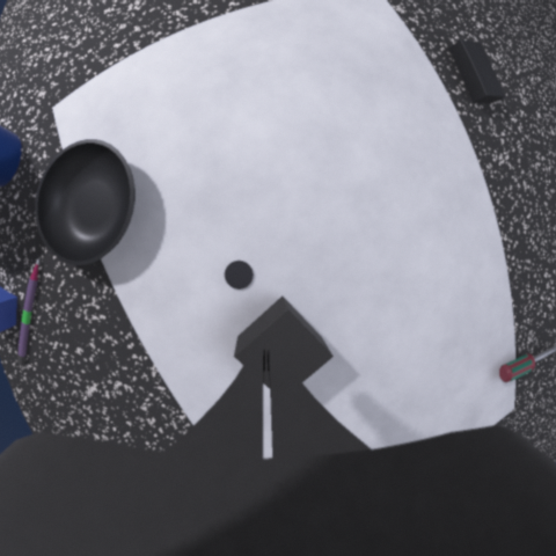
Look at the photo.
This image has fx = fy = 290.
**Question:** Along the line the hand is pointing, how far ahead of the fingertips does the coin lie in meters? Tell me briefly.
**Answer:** Around 0.09 m forward.

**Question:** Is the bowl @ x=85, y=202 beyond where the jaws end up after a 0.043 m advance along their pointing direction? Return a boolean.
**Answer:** true

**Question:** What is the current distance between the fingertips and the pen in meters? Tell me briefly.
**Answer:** Estimated at 0.24 m.

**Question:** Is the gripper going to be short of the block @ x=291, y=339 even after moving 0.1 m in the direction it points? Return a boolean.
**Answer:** false

